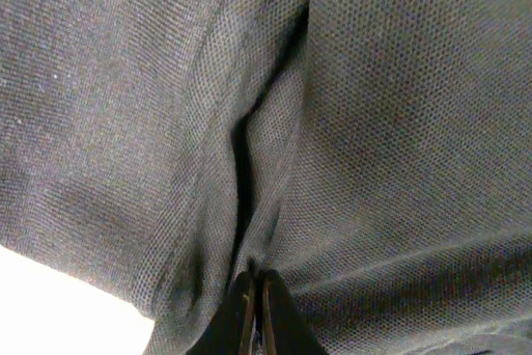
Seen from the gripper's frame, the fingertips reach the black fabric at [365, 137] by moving 25 millimeters right, 45 millimeters up and 2 millimeters forward.
